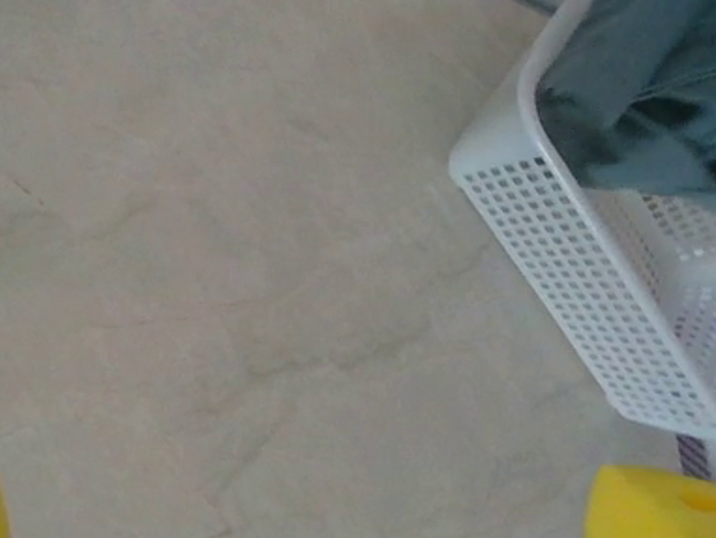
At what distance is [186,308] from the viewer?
0.387 meters

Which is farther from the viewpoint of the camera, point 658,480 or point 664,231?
point 664,231

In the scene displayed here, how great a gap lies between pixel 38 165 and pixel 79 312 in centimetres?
7.5

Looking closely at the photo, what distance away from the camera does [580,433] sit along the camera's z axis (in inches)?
23.75

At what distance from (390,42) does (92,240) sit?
295 millimetres

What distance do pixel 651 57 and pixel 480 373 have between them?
237 mm

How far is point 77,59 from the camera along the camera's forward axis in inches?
14.64

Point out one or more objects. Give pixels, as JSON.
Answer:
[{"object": "white mesh basket", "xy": [581, 263]}]

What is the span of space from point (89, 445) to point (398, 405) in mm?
205

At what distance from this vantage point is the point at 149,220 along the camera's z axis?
15.05 inches

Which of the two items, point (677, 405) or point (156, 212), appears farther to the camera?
point (677, 405)

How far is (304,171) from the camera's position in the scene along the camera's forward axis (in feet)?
1.523

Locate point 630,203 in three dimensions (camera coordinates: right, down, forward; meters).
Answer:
(0.253, -0.062, 0.708)

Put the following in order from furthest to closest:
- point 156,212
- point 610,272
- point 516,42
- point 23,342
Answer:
point 516,42
point 610,272
point 156,212
point 23,342

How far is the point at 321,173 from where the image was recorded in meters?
0.474

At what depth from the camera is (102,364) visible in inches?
13.76

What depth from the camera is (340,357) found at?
0.453 metres

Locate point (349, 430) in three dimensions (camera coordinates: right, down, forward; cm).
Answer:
(-0.6, 9.5, 44.6)
